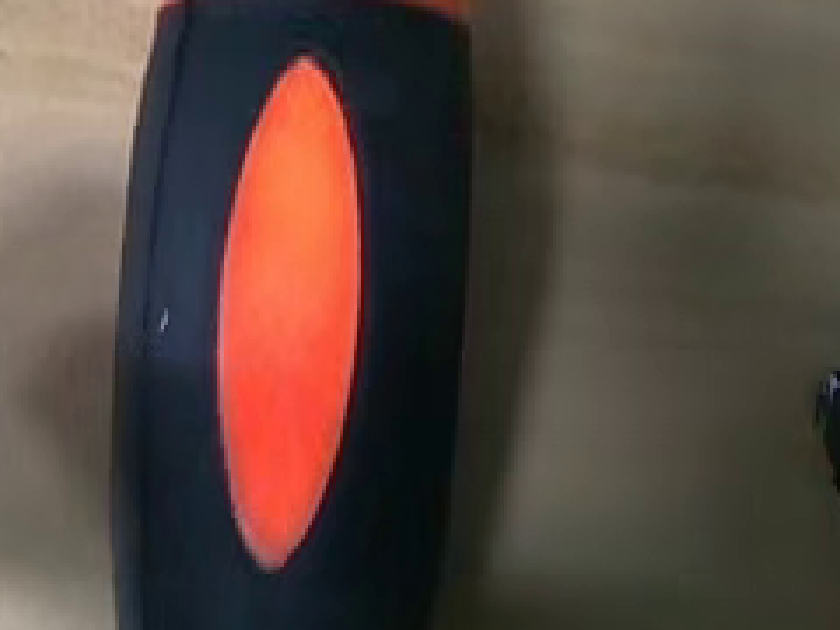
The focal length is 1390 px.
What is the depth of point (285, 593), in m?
0.093
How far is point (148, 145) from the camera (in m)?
0.100
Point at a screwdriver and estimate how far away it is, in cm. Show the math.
Location: (285, 470)
Edge pixels: (112, 497), (447, 521)
Size in the image = sqrt((447 - 112)**2 + (521 - 497)**2) = 336 px
True size ~ 2.4 cm
Distance from the camera = focal length * true size / size in the image = 1390 * 2.4 / 336 = 9.9 cm
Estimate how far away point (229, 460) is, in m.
0.093
